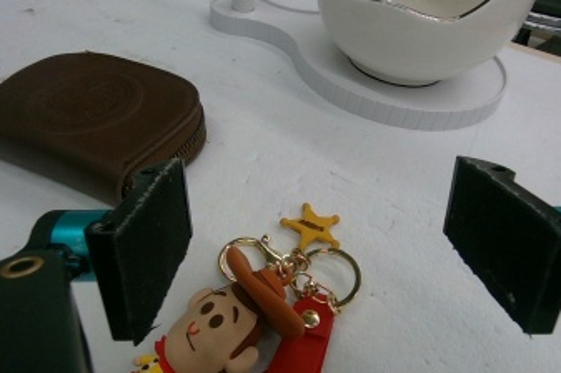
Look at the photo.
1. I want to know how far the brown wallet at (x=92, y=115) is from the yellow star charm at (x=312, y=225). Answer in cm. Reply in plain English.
A string stretched from the brown wallet at (x=92, y=115) to the yellow star charm at (x=312, y=225) would measure 12.1 cm.
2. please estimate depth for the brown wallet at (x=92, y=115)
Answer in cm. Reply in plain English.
From the viewpoint of this photo, the brown wallet at (x=92, y=115) is 17.8 cm away.
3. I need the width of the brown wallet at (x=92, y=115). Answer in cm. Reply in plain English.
For the brown wallet at (x=92, y=115), the width is 10.8 cm.
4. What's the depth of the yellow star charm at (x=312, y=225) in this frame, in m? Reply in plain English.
The estimated depth of the yellow star charm at (x=312, y=225) from the camera is 0.176 m.
